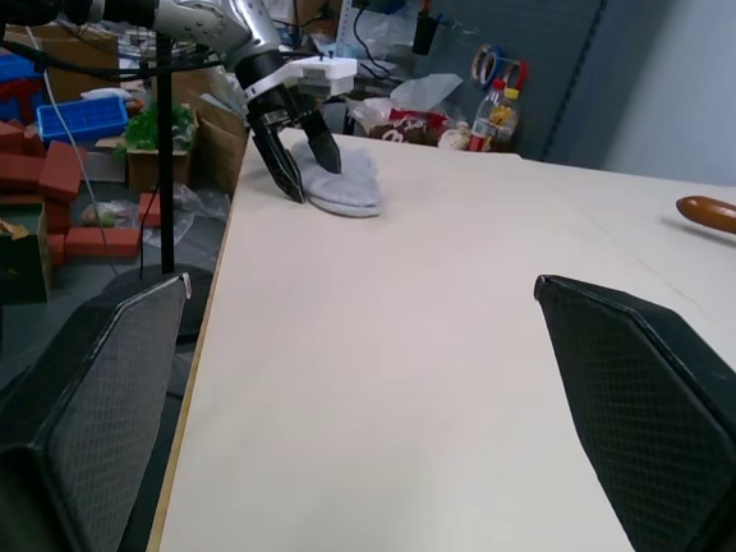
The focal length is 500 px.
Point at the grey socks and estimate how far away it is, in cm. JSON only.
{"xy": [343, 184], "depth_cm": 48.5}
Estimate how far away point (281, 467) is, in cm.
21.7
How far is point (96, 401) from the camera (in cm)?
6.3
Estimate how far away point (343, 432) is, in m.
0.238
